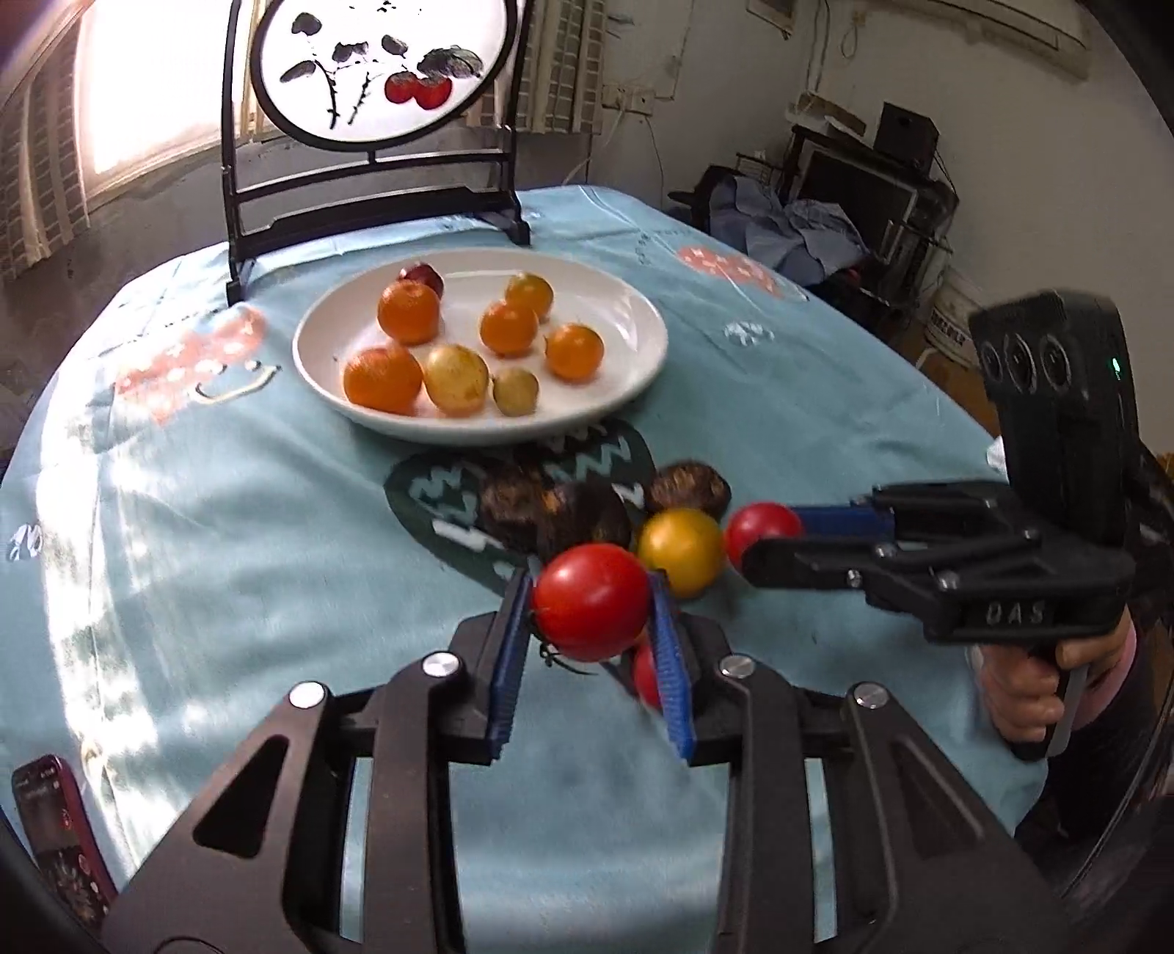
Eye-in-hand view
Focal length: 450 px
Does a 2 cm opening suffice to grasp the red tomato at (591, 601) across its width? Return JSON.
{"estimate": false}
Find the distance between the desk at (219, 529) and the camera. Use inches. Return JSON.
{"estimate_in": 7}
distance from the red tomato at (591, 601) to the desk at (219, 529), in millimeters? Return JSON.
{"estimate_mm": 201}
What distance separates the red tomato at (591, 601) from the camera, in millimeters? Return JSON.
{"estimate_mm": 102}
